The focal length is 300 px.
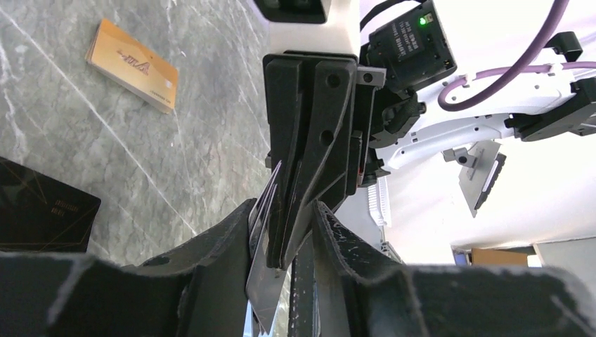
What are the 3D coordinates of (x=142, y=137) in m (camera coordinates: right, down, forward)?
(-0.149, -0.032, 0.290)

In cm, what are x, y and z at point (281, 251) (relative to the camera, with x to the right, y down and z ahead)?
(-0.9, 4.7, 17.4)

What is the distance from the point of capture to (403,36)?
25.2 centimetres

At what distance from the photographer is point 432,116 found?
340 millimetres

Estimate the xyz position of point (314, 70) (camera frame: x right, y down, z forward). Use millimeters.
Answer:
(10, -60, 183)

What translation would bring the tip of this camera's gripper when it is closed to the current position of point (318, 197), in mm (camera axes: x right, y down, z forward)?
(20, 0, 47)

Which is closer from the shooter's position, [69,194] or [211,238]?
[211,238]

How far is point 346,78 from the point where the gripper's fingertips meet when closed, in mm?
80

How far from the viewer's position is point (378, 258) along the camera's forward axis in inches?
3.09

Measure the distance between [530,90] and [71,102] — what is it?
0.448 m

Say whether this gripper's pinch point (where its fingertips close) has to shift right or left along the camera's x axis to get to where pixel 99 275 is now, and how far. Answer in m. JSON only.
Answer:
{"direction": "left", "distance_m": 0.019}

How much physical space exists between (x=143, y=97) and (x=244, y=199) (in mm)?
173

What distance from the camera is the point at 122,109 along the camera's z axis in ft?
0.914

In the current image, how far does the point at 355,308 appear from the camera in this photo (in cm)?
5.3

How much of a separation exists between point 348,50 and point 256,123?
1.032 ft

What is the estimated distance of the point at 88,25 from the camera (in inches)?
10.64

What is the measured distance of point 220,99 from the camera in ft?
1.366

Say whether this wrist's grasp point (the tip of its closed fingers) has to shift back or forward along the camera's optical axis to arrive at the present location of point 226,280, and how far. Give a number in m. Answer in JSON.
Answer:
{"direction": "back", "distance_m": 0.059}

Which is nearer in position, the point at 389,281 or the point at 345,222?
the point at 389,281

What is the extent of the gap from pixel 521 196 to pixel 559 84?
1.627 metres

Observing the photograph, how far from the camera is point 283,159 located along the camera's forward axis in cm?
18.7

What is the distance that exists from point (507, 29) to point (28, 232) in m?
0.861

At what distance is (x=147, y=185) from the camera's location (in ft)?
0.922

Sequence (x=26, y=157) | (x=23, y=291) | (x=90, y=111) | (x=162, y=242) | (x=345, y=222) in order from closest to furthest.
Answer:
(x=23, y=291) → (x=26, y=157) → (x=90, y=111) → (x=162, y=242) → (x=345, y=222)

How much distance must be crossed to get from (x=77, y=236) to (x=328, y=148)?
0.189 metres

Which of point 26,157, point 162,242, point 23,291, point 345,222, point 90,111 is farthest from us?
point 345,222

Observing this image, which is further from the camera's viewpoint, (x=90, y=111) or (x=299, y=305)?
(x=299, y=305)
